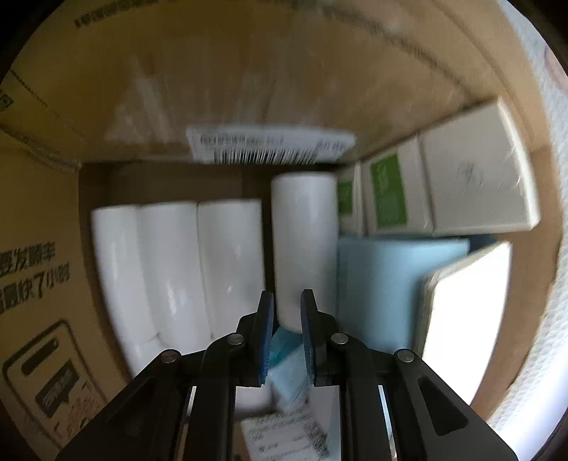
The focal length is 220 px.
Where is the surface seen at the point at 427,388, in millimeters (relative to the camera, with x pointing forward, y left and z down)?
(49, -51, 53)

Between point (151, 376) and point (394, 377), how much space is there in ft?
0.285

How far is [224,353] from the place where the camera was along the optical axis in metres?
0.073

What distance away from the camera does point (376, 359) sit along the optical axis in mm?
67

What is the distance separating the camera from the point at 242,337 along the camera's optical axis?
0.084 meters

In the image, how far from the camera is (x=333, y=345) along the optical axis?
7.3cm

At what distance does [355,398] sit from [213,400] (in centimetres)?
4.2

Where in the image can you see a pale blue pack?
[383, 284]

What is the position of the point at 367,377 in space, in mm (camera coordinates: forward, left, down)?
(55, -27, 45)

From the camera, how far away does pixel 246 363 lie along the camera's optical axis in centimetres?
7.4

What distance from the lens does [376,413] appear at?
0.138 feet

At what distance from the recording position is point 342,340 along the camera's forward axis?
7.6 cm

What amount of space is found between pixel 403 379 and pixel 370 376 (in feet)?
0.042

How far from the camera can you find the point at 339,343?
74mm
